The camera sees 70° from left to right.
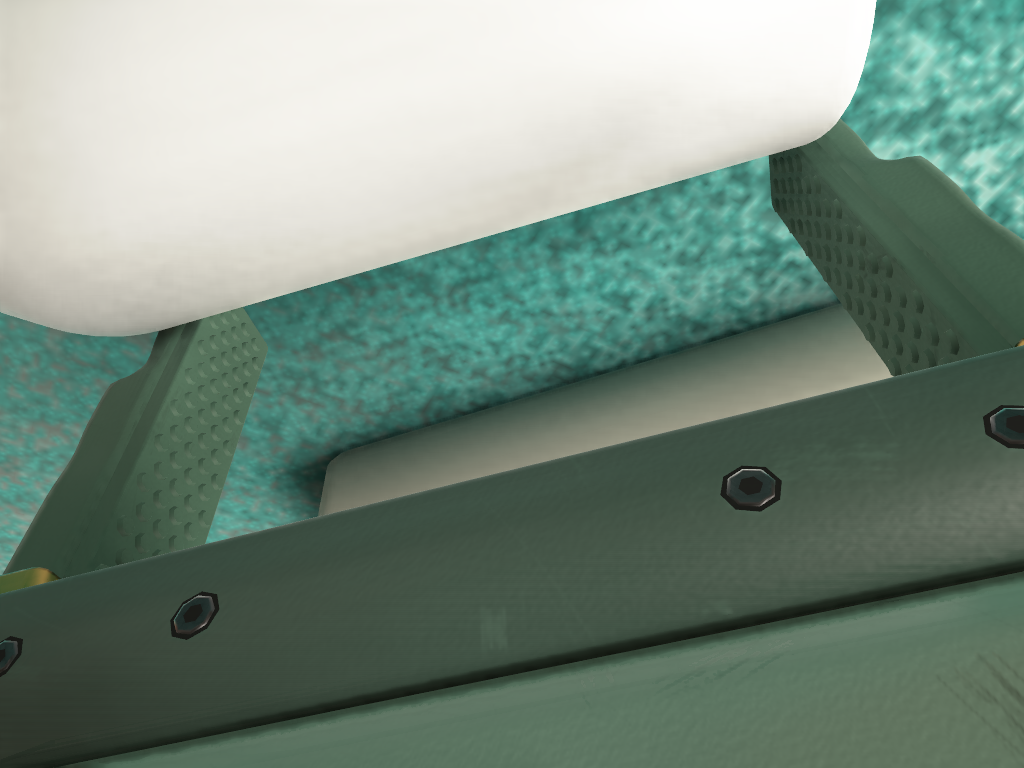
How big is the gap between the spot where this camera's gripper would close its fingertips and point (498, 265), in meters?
0.034

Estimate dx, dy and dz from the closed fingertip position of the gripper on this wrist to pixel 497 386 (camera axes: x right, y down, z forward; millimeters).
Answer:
(-1, 30, 60)

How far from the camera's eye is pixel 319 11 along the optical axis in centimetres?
8.7

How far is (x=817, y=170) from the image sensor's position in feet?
0.382

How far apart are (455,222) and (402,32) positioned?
0.029 m

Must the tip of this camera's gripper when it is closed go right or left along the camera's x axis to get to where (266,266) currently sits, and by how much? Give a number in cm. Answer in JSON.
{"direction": "left", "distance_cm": 3.4}

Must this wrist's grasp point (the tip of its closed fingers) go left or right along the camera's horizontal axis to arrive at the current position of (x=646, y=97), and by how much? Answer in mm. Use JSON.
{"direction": "right", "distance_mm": 21}

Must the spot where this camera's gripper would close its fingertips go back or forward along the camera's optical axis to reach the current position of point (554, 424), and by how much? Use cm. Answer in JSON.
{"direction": "forward", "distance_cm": 4.8}

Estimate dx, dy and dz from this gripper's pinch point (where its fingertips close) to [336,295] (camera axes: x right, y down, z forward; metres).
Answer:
(-0.041, 0.007, 0.037)

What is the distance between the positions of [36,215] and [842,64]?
4.27 inches

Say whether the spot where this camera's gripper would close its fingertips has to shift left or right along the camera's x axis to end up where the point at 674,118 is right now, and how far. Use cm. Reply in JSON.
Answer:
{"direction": "right", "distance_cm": 2.5}

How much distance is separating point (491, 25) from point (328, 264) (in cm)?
4.5

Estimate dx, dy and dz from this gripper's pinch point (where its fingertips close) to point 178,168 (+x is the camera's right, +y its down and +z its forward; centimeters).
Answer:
(-4.0, 0.1, -5.4)

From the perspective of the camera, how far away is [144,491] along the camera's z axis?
111 mm

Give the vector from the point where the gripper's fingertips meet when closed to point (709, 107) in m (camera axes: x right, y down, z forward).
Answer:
(0.030, -0.007, -0.053)

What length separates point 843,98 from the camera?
0.100 meters

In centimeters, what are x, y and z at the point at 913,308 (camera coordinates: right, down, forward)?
(5.1, -1.0, 9.2)

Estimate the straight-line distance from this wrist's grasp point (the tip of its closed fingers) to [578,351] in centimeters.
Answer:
6.1

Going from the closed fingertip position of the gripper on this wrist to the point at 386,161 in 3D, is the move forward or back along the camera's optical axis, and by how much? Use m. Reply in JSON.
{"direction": "back", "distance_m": 0.053}

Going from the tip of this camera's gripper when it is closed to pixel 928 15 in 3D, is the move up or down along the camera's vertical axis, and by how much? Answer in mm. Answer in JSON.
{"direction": "up", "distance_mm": 46}
